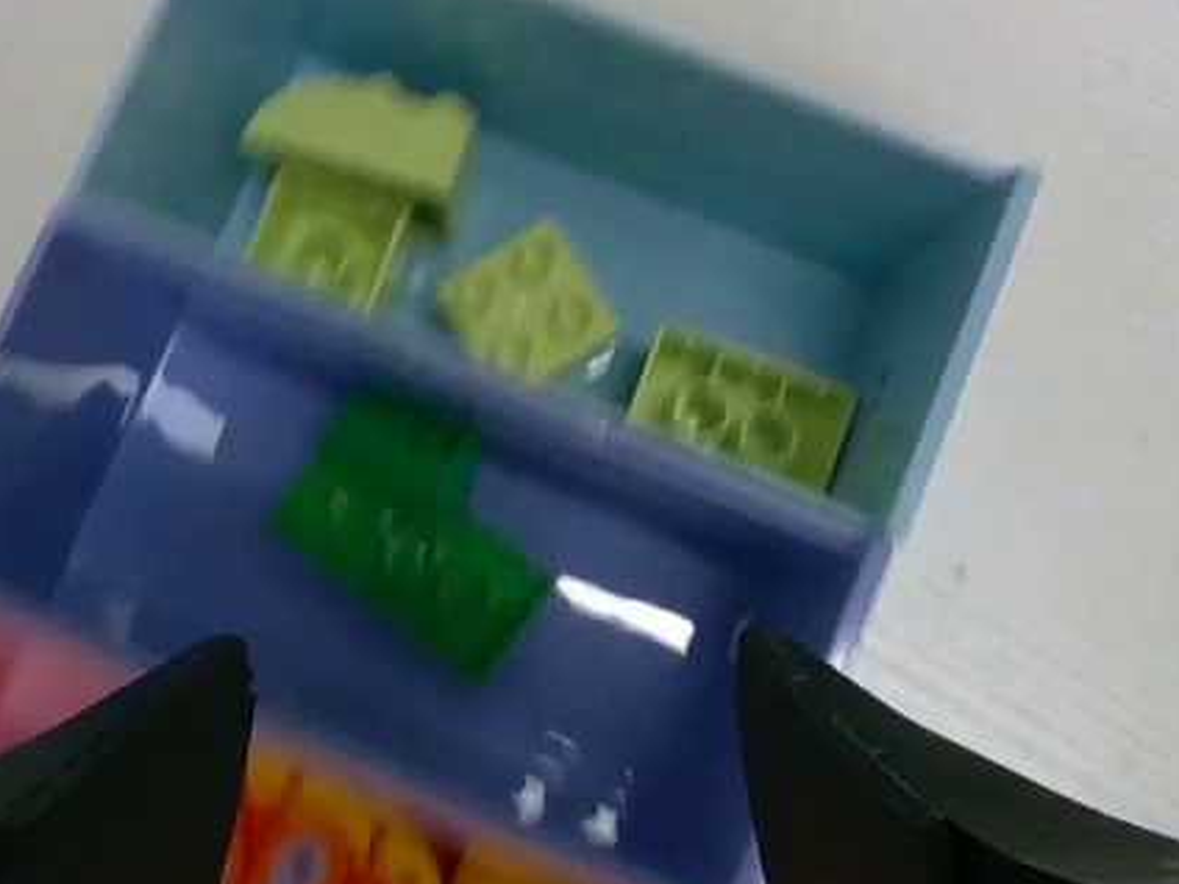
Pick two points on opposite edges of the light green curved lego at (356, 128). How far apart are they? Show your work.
Actual size ≈ 4.6 cm
Endpoints: (268, 97), (462, 166)
Size in pixels = sqrt((462 - 268)^2 + (166 - 97)^2) = 206 px
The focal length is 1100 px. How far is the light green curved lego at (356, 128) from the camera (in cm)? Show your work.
Distance from the camera = focal length * actual size / size in pixels = 1100 * 4.6 / 206 = 24.6 cm
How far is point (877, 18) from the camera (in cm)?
28.1
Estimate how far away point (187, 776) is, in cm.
12.3
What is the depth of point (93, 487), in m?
0.26
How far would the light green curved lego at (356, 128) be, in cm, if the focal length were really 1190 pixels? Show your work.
Distance from the camera = focal length * actual size / size in pixels = 1190 * 4.6 / 206 = 26.6 cm
